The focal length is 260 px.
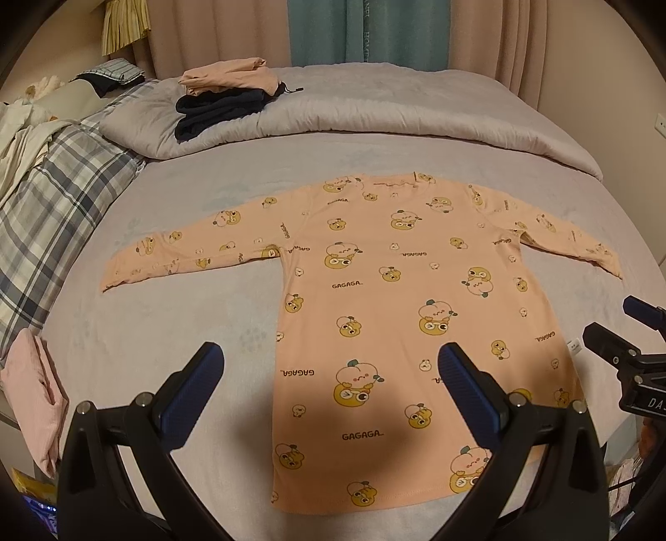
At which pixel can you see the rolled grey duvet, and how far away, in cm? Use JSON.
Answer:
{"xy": [374, 116], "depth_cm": 49.8}

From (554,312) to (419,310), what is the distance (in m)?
0.194

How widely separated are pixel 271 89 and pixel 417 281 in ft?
1.827

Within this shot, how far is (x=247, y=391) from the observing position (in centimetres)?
21.1

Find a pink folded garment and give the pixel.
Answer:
[37,391]

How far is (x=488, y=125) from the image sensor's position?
482 mm

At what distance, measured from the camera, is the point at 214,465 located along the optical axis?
167mm

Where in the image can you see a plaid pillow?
[54,200]

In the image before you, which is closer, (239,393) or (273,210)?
(239,393)

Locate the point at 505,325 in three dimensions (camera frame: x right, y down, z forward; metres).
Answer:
(0.184, 0.055, 0.227)

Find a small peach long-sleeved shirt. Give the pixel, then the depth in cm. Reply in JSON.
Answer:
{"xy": [391, 299], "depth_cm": 25.7}

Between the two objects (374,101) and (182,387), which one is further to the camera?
(374,101)

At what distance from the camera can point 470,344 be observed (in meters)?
0.220

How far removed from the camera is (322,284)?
27.7 centimetres

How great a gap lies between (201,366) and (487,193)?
0.454 m

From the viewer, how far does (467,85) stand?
725 mm

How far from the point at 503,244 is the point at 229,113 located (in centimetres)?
59.9

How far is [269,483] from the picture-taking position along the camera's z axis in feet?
0.532

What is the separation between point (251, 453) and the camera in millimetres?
178

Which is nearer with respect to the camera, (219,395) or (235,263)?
(219,395)

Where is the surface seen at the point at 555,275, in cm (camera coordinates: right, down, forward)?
(31.7, 0.3, 26.8)
